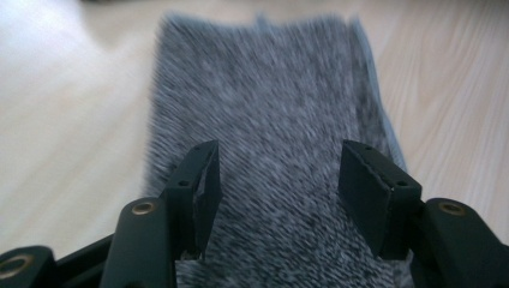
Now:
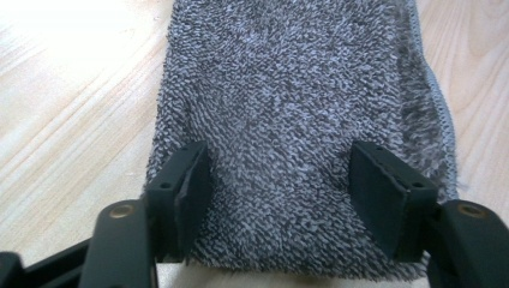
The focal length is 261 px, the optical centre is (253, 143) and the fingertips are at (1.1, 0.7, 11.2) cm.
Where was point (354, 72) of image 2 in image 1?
[320, 120]
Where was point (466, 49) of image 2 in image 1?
[415, 98]
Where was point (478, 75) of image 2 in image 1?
[426, 120]
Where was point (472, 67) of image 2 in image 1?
[421, 114]
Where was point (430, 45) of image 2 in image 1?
[384, 93]
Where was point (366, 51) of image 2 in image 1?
[329, 102]
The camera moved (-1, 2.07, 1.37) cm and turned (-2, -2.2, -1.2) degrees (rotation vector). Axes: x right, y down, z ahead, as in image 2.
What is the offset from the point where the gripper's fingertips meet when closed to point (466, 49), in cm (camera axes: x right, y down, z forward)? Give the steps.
In image 1: (415, 98)
Lens distortion: small
Without the rotation = (415, 98) rotated by (2, 2.2, 1.2) degrees = (431, 91)
Shift in y = 91 - 49 = 42 px
Pixels from centre = 91 - 143 = -52 px
Depth = (focal length * move down - pixels from centre * move ahead) / shift = (261 * 2.07 - (-52) * 1.37) / 42 = (540.27 - (-71.24)) / 42 = 611.51 / 42 = 14.6 cm
Right of the camera ~ 12.1 cm
Down from the camera ~ -5.3 cm
Offset = (right, down, depth) - fingertips = (12.1, -5.3, 14.6) - (1.1, 0.7, 11.2) = (11.0, -6.0, 3.4) cm
Between the fingers? no
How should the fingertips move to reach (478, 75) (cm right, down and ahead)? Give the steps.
In image 1: (426, 120)
Lens distortion: small
Without the rotation = (426, 120) rotated by (2, 2.2, 1.2) degrees = (442, 114)
Shift in y = 114 - 75 = 39 px
Pixels from centre = 114 - 143 = -29 px
Depth = (focal length * move down - pixels from centre * move ahead) / shift = (261 * 2.07 - (-29) * 1.37) / 39 = (540.27 - (-39.73)) / 39 = 580 / 39 = 14.9 cm
Right of the camera ~ 13.0 cm
Down from the camera ~ -4.0 cm
Offset = (right, down, depth) - fingertips = (13.0, -4.0, 14.9) - (1.1, 0.7, 11.2) = (11.9, -4.7, 3.7) cm
Between the fingers? no
